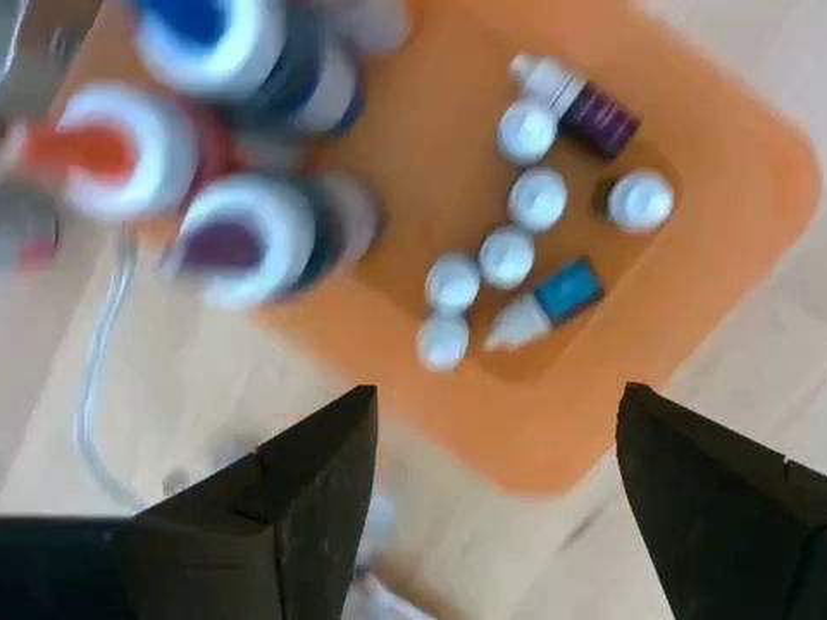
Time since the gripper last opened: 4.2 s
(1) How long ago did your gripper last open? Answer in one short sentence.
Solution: My gripper last opened 4.2 s ago.
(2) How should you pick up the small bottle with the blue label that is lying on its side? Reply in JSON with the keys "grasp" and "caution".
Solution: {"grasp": "close the fingers across the sides of its body", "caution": "squeeze gently and avoid knocking the small bottles nearby"}
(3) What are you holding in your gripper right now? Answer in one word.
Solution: Nothing
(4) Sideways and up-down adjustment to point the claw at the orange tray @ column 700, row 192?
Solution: Right 93 mm; up 28 mm
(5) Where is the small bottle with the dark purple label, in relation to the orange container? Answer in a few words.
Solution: Inside the orange container
